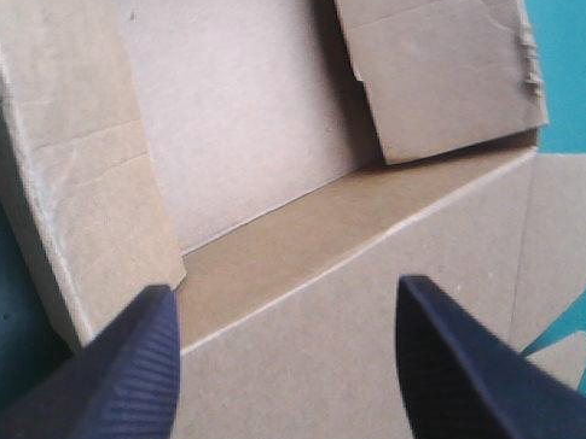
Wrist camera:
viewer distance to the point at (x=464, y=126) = 0.367 m
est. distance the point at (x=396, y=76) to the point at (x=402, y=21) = 0.034 m
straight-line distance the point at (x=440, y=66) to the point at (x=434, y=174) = 0.066 m
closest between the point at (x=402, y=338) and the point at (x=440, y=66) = The point at (x=402, y=338)
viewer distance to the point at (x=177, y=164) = 0.343 m
